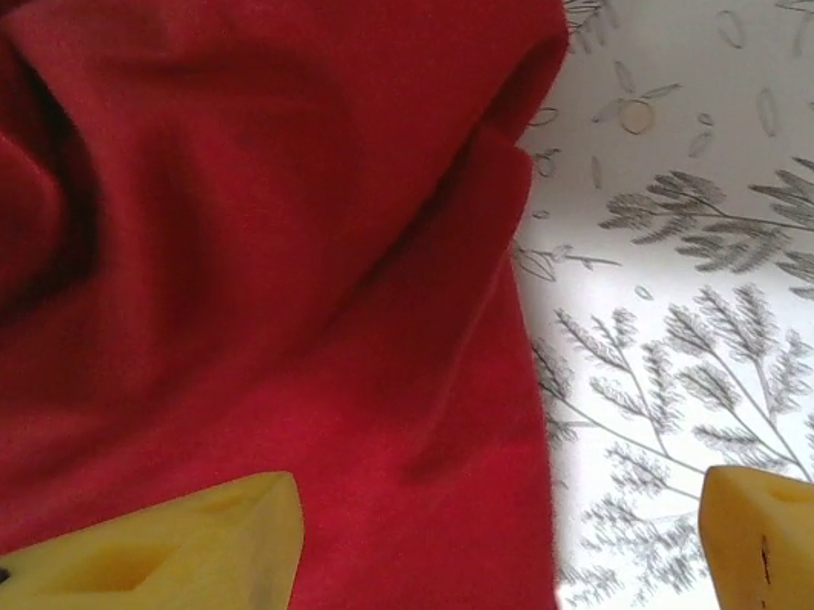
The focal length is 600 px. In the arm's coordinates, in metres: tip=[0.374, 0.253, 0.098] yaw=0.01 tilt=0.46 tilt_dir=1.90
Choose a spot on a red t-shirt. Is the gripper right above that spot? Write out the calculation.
Red t-shirt: at (276, 255)
Where the gripper would land: (537, 396)
Gap right in the picture ≈ -0.062 m
Gap up in the picture ≈ 0.040 m
Picture right, in the arm's axes = (cos(yaw), sin(yaw)) = (cos(0.01), sin(0.01)) = (1.000, 0.010)
Picture up, in the arm's axes = (-sin(yaw), cos(yaw)) = (-0.010, 1.000)
Move = gap right × picture right + gap up × picture up = -0.062 × (1.000, 0.010) + 0.040 × (-0.010, 1.000) = (-0.062, 0.039) m
New position = tip + move = (0.374, 0.253) + (-0.062, 0.039) = (0.312, 0.292) m
Distance to move = √((-0.062)² + 0.039²) = 0.073 m
Lined up (within 0.02 m)? 0.073 ≥ 0.02, so no
